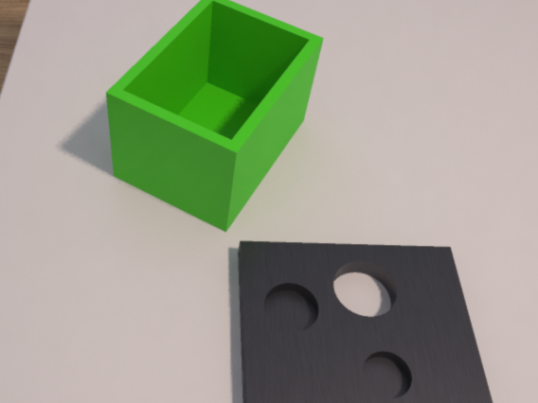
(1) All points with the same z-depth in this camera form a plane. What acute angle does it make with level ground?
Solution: 39°
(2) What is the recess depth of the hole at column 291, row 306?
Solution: 0.9 cm
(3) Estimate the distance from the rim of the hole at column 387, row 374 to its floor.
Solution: 0.8 cm
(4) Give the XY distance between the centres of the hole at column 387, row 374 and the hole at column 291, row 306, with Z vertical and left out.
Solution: 6.8 cm
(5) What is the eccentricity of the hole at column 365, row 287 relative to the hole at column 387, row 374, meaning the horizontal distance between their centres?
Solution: 5.8 cm
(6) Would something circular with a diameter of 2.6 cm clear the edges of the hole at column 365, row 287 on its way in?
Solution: yes
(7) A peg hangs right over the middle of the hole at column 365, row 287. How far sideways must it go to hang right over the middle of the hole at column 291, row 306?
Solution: 5.0 cm
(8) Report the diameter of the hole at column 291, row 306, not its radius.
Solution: 3.4 cm
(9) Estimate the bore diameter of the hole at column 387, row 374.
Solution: 2.9 cm
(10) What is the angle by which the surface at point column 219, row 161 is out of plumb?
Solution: 0°
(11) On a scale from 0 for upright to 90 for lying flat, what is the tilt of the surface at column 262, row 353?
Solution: 90°
